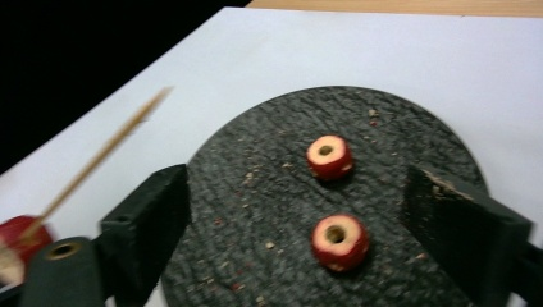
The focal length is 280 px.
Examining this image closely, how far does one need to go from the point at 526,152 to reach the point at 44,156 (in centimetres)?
53.9

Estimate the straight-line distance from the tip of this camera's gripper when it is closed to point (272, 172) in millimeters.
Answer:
105

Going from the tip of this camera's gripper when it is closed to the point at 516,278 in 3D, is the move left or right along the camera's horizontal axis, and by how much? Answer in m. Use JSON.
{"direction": "right", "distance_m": 0.047}

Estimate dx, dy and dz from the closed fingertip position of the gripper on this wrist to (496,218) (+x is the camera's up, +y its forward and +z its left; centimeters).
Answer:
(-0.8, -5.1, -4.1)

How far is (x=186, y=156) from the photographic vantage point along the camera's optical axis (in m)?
0.286

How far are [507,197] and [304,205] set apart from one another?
117mm

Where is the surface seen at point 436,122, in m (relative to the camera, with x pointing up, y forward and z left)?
(0.020, 0.178, -0.106)

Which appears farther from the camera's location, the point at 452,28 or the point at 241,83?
the point at 241,83

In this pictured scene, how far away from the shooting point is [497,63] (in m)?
0.217

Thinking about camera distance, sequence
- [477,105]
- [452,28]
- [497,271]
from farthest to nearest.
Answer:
1. [452,28]
2. [477,105]
3. [497,271]

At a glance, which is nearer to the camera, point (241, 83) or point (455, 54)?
point (455, 54)

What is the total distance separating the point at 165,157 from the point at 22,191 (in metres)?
0.229

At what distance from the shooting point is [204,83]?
1.211ft

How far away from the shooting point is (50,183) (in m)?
0.351

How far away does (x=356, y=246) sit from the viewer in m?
0.143

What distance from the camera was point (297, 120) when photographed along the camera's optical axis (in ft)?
0.769

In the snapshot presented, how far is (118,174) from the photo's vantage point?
1.021 feet

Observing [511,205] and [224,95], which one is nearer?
[511,205]

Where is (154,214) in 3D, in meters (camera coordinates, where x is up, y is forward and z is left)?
(-0.016, 0.074, 0.031)

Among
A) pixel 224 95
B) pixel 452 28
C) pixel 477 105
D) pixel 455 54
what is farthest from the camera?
pixel 224 95

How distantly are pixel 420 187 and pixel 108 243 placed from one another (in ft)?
0.286

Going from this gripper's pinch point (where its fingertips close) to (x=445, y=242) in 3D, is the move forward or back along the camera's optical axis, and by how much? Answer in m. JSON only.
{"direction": "back", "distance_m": 0.034}

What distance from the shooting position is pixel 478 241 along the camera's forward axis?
0.219ft

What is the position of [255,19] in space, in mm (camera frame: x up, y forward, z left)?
(209, 434, 24)

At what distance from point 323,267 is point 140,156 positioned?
0.247m

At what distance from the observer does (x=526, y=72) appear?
202mm

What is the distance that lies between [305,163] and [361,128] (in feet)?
0.161
